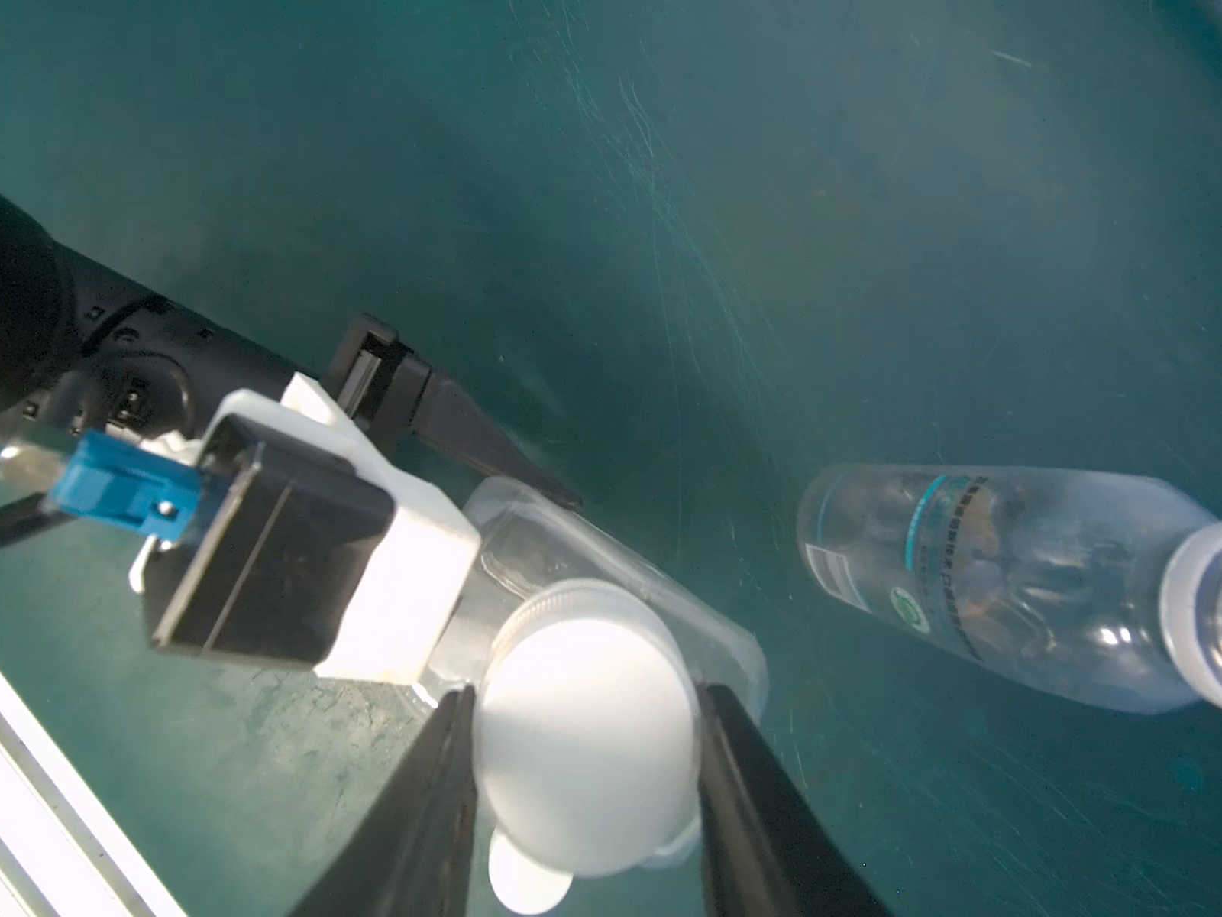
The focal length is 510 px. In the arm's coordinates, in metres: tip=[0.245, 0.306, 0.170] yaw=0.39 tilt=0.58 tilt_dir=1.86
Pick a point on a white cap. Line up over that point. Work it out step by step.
White cap: at (584, 708)
Where the gripper would land: (570, 723)
Error right in the picture ≈ 0.002 m
Error up in the picture ≈ 0.007 m
Picture right, in the arm's axes = (cos(yaw), sin(yaw)) = (cos(0.39), sin(0.39)) = (0.925, 0.380)
Picture up, in the arm's axes = (-sin(yaw), cos(yaw)) = (-0.380, 0.925)
Move = error right × picture right + error up × picture up = 0.002 × (0.925, 0.380) + 0.007 × (-0.380, 0.925) = (-0.001, 0.007) m
New position = tip + move = (0.245, 0.306) + (-0.001, 0.007) = (0.244, 0.313) m
Length of the move = √((-0.001)² + 0.007²) = 0.007 m
Lined up already (within 0.02 m)? 0.007 < 0.02, so yes
